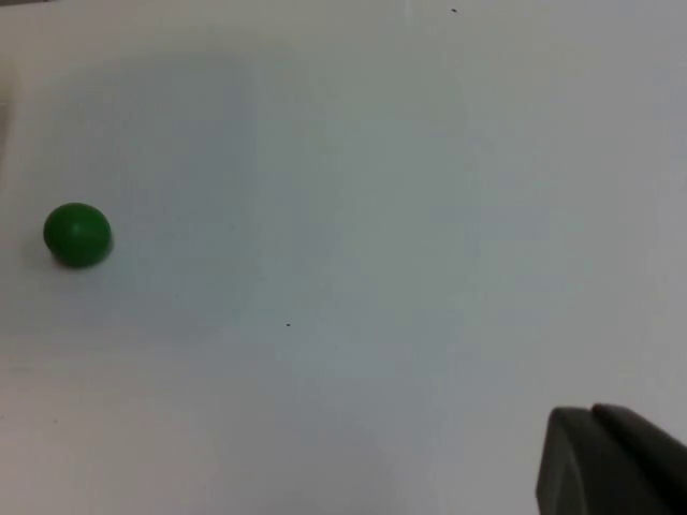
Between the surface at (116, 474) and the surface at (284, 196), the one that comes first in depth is the surface at (116, 474).
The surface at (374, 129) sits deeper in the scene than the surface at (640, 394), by 0.148m.
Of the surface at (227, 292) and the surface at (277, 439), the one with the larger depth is the surface at (227, 292).
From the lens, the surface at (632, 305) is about 0.434m away.
